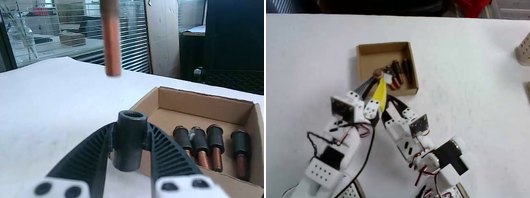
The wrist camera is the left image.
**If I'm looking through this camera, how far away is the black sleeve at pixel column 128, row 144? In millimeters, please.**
Estimated at 118 mm.

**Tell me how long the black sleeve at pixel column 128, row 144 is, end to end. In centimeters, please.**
Looks like 4.0 cm.

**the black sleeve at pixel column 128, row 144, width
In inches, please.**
Roughly 0.8 in.

